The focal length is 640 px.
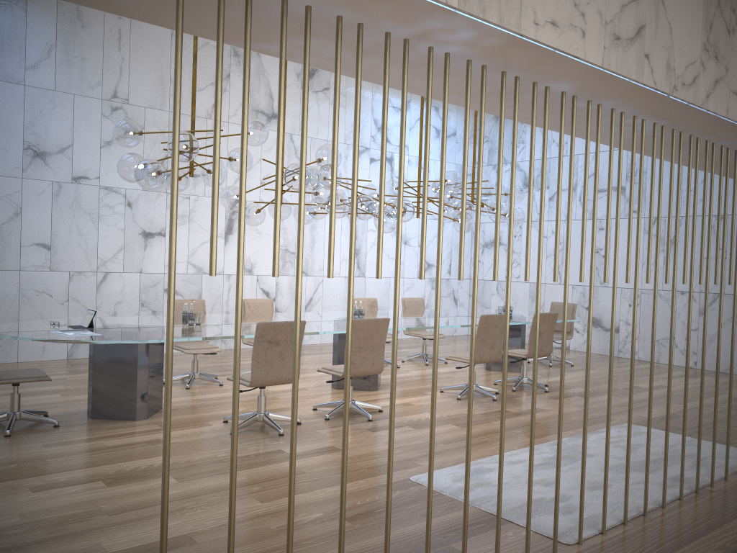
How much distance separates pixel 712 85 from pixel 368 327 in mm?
3547

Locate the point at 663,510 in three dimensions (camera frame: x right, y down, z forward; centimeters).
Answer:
(191, 151, 414)

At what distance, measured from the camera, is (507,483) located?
4464 millimetres

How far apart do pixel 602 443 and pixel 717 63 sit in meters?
3.28

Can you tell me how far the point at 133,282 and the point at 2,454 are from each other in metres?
5.08

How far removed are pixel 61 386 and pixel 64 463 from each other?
9.65 feet

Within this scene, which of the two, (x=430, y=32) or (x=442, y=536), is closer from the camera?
(x=430, y=32)

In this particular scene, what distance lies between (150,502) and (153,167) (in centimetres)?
308

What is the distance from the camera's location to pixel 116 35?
9327 millimetres

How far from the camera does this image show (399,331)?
13.0 m

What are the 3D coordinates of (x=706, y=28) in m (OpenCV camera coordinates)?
(1.95, -1.43, 3.69)

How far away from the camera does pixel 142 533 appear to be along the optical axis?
350 centimetres

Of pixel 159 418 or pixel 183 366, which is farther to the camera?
pixel 183 366

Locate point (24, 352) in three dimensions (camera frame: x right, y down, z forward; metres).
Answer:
(-4.70, 1.04, 8.73)

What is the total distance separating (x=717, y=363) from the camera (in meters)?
4.60

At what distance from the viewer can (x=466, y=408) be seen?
688 cm

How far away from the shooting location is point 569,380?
888cm

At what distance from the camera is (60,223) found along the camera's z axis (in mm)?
8944

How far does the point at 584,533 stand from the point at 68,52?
8.85 m

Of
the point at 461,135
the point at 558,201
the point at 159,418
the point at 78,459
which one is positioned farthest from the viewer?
the point at 461,135

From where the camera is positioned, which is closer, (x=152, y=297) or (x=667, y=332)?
(x=152, y=297)

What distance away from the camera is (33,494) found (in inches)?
158

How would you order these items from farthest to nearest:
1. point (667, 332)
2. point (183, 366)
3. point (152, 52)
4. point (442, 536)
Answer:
point (667, 332)
point (152, 52)
point (183, 366)
point (442, 536)
